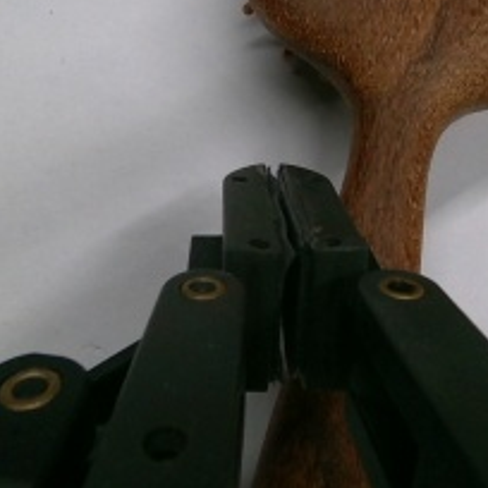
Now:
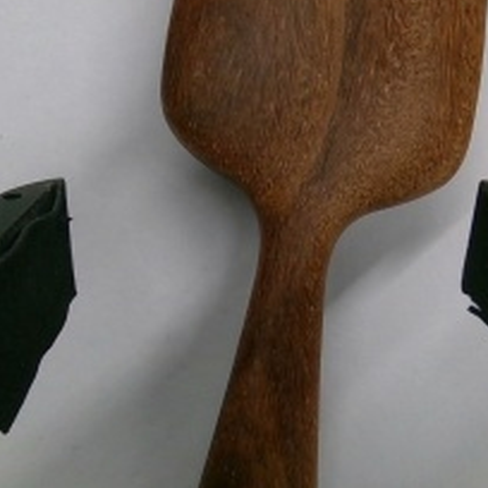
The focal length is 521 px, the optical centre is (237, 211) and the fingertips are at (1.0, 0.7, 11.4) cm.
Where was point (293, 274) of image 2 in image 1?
[395, 164]
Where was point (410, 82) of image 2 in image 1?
out of view
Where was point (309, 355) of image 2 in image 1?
[411, 257]
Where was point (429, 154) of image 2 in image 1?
out of view
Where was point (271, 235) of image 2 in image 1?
[370, 120]
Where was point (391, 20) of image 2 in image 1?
out of view
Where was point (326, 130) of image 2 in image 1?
[438, 5]
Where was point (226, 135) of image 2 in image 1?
[322, 7]
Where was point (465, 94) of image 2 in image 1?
out of view
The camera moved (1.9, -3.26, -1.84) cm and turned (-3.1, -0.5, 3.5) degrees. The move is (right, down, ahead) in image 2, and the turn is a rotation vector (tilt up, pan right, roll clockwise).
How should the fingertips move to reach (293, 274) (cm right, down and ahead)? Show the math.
Same point in image 1: (395, 164)
Lens distortion: small
With the camera's turn undone = (395, 164) rotated by (3.1, 0.5, -3.5) degrees = (397, 125)
Shift in y = 125 − 274 = -149 px
Pixels from centre = 125 − 211 = -86 px
Depth = (focal length × move down − pixels from centre × move ahead) ÷ shift = (521 × (-3.26) − (-86) × (-1.84)) ÷ (-149) = (-1698.46 − 158.24) ÷ (-149) = -1856.7 ÷ (-149) = 12.5 cm
Right of the camera = (x − centre x) × depth ÷ focal length = (293 − 237) × 12.5 ÷ 521 = 1.3 cm
Down from the camera = (y − centre y) × depth ÷ focal length = (274 − 211) × 12.5 ÷ 521 = 1.5 cm
Offset = (right, down, depth) − fingertips = (1.3, 1.5, 12.5) − (1.0, 0.7, 11.4) = (0.3, 0.8, 1.1) cm
Between the fingers? maybe
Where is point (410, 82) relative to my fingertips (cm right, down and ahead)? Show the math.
Same point in image 1: out of view, so can't triangulate
Estimated depth ≈ 12.8 cm
Right of the camera = (x − centre x) × depth ÷ focal length = (410 − 237) × 12.8 ÷ 521 = 4.3 cm
Down from the camera = (y − centre y) × depth ÷ focal length = (82 − 211) × 12.8 ÷ 521 = -3.2 cm
Offset = (right, down, depth) − fingertips = (4.3, -3.2, 12.8) − (1.0, 0.7, 11.4) = (3.3, -3.9, 1.4) cm
Between the fingers? no
